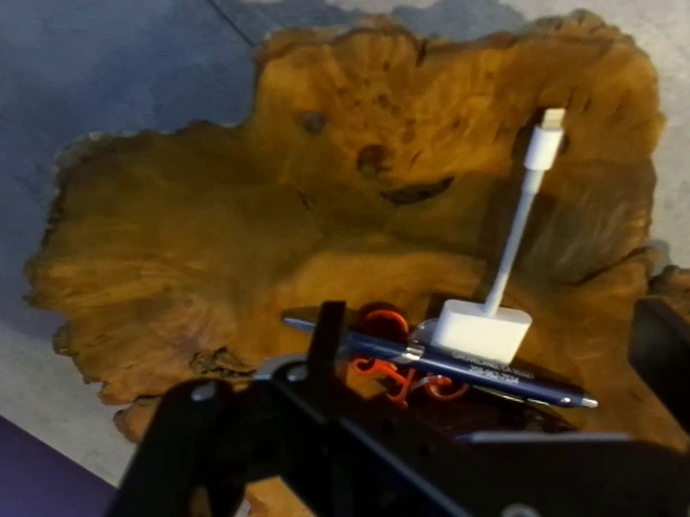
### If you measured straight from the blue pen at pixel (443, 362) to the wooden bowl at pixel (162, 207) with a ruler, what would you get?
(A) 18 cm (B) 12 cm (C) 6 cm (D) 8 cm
B

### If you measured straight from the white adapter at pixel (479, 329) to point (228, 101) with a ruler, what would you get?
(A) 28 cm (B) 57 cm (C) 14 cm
C

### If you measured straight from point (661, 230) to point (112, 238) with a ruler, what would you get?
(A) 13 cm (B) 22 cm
B

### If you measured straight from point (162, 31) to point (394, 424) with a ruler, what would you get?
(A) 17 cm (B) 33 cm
A

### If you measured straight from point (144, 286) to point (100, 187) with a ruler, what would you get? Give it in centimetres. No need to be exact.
4 cm.

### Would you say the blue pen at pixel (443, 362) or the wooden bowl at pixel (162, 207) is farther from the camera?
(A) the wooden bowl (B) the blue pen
B

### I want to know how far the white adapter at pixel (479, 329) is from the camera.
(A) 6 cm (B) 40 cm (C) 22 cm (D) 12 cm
C

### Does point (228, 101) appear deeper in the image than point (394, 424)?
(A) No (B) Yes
B

